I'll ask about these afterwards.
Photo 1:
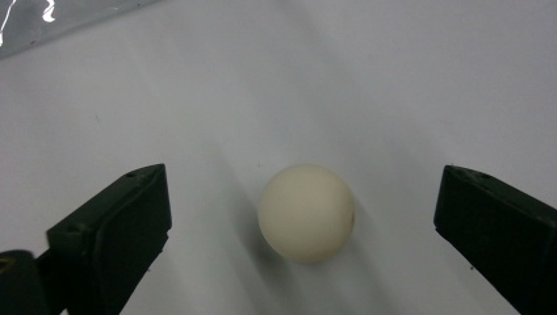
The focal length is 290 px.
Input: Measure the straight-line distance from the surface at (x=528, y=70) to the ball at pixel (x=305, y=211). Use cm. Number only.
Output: 17.5
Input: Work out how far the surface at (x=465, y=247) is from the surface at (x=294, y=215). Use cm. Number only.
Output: 5.4
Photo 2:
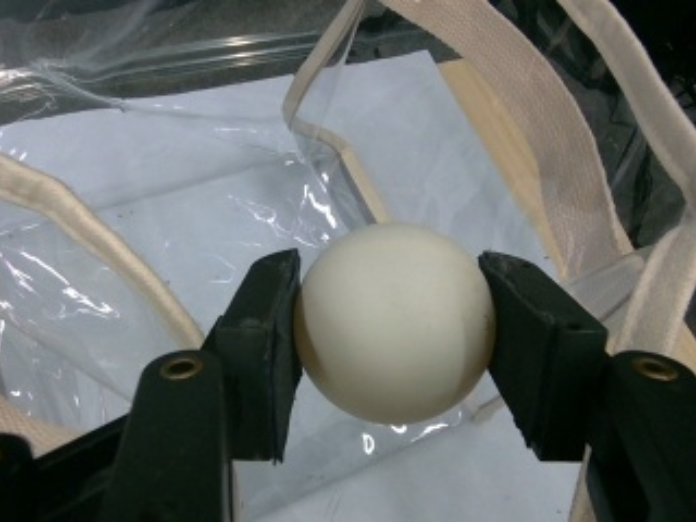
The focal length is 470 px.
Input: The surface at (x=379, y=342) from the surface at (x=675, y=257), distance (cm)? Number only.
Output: 7.1
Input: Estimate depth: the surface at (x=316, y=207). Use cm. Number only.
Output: 32.0
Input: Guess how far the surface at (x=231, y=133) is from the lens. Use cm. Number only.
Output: 32.9
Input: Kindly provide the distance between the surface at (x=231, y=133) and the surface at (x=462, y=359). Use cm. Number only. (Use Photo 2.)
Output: 28.7
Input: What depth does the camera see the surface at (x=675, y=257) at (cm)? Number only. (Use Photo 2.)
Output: 10.2
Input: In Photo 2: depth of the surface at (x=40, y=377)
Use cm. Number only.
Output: 24.8
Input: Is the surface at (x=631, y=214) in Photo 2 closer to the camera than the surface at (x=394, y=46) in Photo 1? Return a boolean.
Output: False
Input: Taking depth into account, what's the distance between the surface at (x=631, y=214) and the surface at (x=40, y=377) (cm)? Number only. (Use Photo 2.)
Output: 132.3
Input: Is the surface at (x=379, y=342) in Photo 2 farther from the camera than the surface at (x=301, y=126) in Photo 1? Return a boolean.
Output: False
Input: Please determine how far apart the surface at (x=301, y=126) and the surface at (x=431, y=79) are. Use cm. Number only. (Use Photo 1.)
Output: 8.5
